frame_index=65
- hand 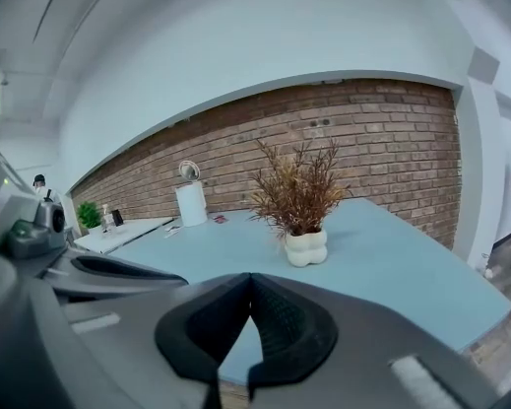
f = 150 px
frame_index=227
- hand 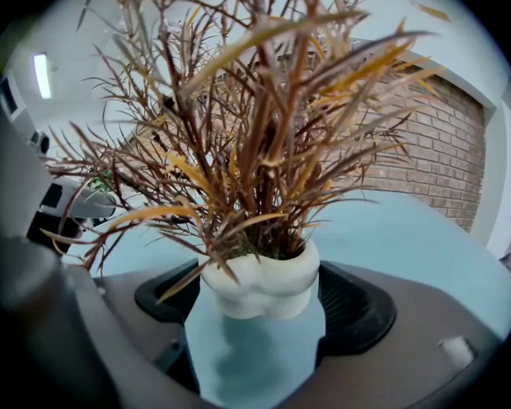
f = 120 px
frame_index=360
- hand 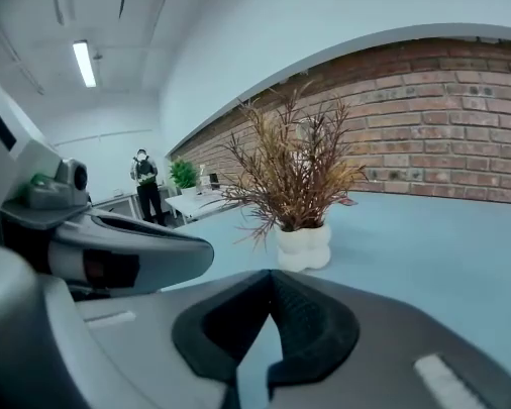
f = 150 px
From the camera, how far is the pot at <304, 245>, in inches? 8.6 in
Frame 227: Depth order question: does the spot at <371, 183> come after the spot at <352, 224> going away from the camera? yes
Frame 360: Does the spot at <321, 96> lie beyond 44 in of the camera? no
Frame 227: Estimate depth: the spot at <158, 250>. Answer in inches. 7.6 in
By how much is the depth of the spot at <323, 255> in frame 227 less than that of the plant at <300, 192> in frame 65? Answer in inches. 3.7 in
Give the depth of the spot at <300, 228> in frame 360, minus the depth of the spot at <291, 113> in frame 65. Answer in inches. -19.9 in
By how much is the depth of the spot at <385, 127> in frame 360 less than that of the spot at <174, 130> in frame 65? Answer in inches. 17.6 in
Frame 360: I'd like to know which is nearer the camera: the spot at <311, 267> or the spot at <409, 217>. the spot at <311, 267>
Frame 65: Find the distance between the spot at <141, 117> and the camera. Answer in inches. 31.5 in
